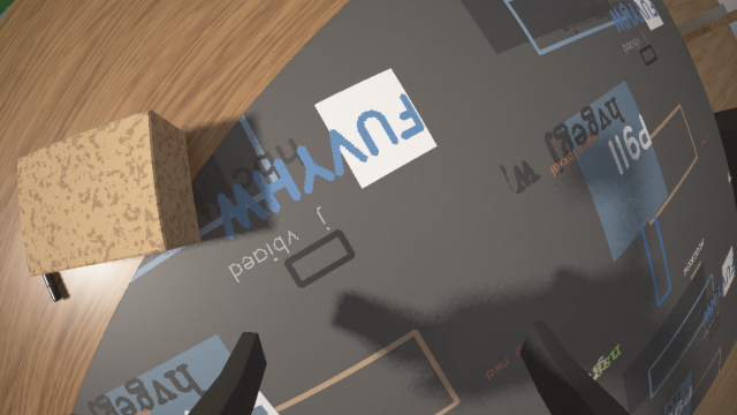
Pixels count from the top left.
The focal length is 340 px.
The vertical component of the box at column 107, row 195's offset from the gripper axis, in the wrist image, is 5.7 centimeters up.
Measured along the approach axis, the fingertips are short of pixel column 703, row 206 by 11.6 centimeters.
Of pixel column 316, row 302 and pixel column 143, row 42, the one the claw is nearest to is pixel column 316, row 302.
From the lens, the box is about 10.2 centimeters away.
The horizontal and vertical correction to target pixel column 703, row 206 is 33.2 centimeters right and 0.9 centimeters up.
